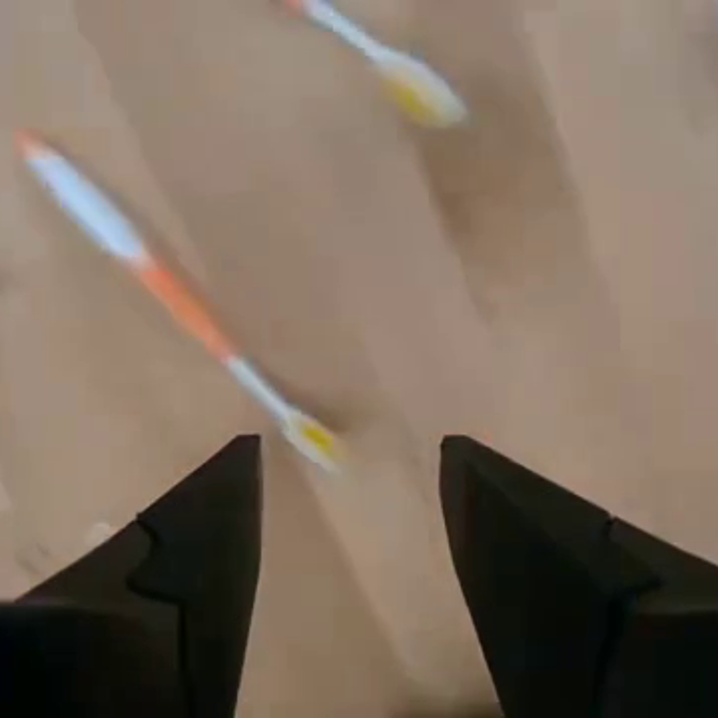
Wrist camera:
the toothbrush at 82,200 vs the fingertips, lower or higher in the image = Higher
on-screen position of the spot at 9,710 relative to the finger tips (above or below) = Below
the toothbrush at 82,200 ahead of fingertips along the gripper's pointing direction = 16.1 cm
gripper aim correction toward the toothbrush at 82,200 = Left 9.5 cm and up 2.3 cm
